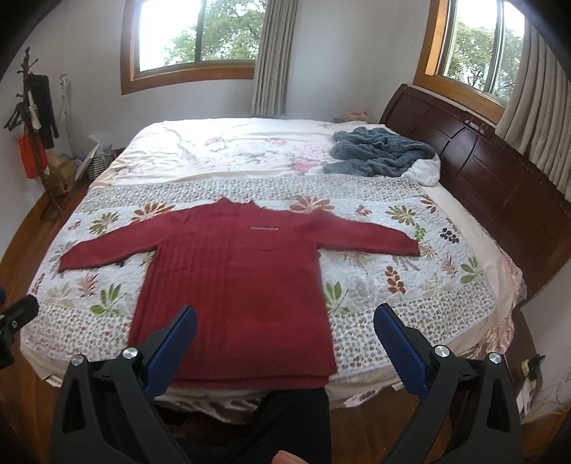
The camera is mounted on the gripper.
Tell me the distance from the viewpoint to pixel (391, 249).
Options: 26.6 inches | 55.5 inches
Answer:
26.6 inches
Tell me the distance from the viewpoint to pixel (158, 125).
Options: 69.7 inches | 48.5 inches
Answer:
48.5 inches
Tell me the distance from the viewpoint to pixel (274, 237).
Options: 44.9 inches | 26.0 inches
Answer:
26.0 inches
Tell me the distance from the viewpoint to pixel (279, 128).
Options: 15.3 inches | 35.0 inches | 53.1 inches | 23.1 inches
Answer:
53.1 inches
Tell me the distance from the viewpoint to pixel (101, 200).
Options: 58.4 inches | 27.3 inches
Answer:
27.3 inches
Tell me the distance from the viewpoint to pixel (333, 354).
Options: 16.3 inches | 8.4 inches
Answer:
16.3 inches
